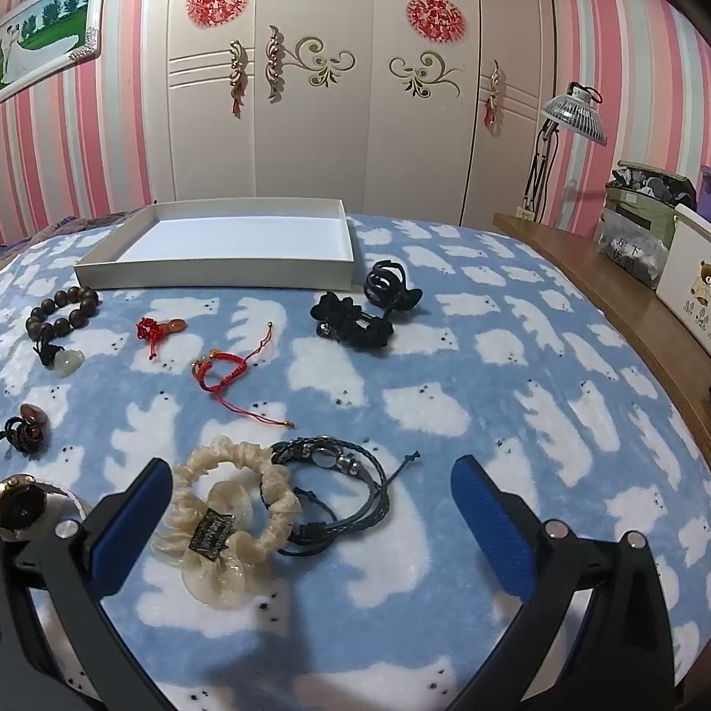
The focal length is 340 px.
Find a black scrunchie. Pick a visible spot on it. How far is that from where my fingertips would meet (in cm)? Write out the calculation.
Where the fingertips would meet: pixel (312, 452), depth ≈ 12.9 cm
Black scrunchie: pixel (341, 319), depth ≈ 26.9 cm
Forward = object depth − fingertip depth = 26.9 − 12.9 = 14.0 cm
Right of the fingertips ≈ 2.4 cm
Down from the fingertips ≈ -6.8 cm
Total distance = √(forward² + right² + down²) = √(14.0² + 2.4² + (-6.8)²) = 15.7 cm
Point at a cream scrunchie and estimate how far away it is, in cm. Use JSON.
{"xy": [219, 583], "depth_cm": 12.7}
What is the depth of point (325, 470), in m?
0.187
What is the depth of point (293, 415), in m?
0.218
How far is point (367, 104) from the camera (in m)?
0.900
